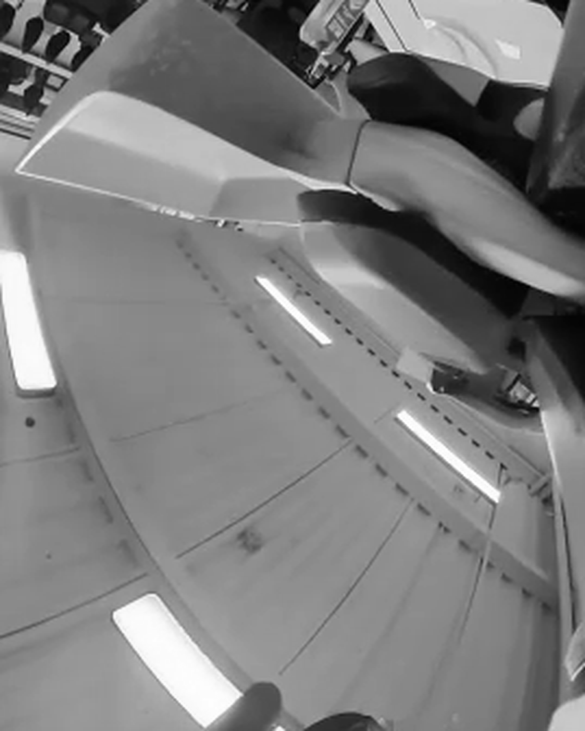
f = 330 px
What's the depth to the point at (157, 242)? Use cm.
361 centimetres.
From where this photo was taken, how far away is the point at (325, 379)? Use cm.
328 centimetres.
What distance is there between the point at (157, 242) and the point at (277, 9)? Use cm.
304 centimetres.
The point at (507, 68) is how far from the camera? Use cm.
26 centimetres.
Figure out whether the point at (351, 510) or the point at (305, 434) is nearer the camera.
The point at (351, 510).
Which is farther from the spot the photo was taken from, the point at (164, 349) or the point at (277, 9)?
The point at (164, 349).
